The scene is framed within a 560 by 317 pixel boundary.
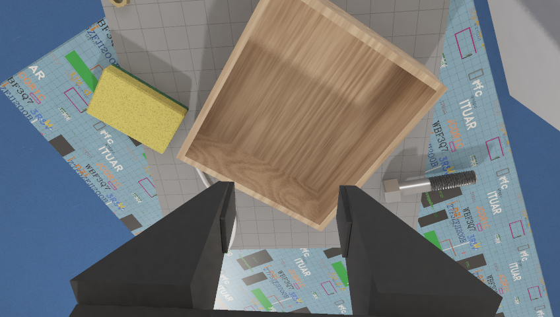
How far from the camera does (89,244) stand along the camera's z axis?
171.7 centimetres

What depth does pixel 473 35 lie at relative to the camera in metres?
0.42

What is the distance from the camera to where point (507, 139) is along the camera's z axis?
0.49 m

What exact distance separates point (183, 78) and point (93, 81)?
117 millimetres

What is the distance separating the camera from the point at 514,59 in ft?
3.65

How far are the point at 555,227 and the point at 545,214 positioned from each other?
0.09 m

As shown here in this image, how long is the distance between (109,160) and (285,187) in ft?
0.84

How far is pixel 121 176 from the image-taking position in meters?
0.55

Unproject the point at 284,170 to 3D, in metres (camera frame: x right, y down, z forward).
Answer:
(0.006, 0.016, 0.522)

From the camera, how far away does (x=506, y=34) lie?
1094mm

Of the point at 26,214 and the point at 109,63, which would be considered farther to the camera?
the point at 26,214

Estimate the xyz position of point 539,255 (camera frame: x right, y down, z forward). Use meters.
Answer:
(1.135, 0.427, 1.623)

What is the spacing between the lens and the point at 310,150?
19.86 inches

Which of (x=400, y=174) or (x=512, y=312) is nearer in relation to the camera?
(x=400, y=174)

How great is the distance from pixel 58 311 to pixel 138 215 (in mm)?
1839

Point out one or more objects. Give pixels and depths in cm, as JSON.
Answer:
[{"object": "bolt", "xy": [424, 185], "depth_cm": 50.0}, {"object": "sponge", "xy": [136, 108], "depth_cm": 46.2}, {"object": "bin", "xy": [308, 107], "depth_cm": 47.4}]

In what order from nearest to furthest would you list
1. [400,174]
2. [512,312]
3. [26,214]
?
[400,174] → [512,312] → [26,214]

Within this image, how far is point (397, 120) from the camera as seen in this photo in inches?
16.47
